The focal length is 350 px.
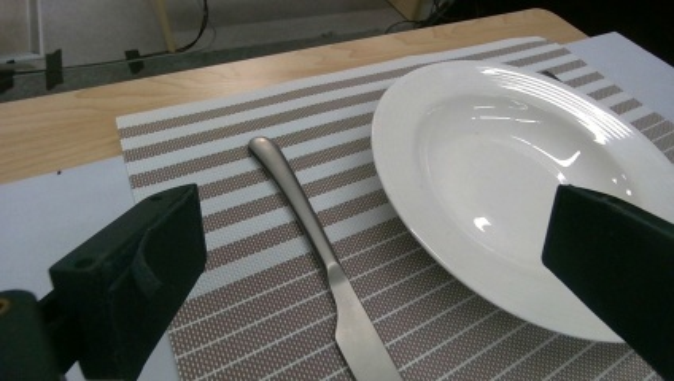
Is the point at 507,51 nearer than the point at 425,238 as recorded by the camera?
No

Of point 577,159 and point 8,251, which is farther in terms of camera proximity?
point 577,159

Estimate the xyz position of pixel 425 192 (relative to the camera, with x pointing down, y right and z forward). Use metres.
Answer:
(0.001, 0.051, 0.200)

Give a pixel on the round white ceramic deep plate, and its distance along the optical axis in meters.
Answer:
(509,183), 0.246 meters

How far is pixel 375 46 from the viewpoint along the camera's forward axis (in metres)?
0.375

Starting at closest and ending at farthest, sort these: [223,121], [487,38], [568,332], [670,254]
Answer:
[670,254] < [568,332] < [223,121] < [487,38]

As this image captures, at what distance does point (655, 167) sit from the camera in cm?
23.7

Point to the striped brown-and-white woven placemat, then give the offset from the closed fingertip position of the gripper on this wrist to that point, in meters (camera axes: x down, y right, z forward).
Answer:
(263, 302), offset (0.056, -0.048, 0.068)

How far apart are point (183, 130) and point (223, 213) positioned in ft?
0.249

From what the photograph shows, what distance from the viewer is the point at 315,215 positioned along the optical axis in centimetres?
20.8

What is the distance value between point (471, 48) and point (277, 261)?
0.311 metres

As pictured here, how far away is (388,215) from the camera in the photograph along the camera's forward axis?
0.222 m

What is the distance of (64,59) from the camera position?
4.305ft

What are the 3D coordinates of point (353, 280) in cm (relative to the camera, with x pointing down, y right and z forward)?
(5.0, 0.9, 19.4)

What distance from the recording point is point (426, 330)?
18.3 centimetres

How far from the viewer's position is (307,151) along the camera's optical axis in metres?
0.245

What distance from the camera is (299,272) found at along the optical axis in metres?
0.192

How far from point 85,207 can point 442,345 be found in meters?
0.213

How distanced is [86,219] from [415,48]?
0.343 meters
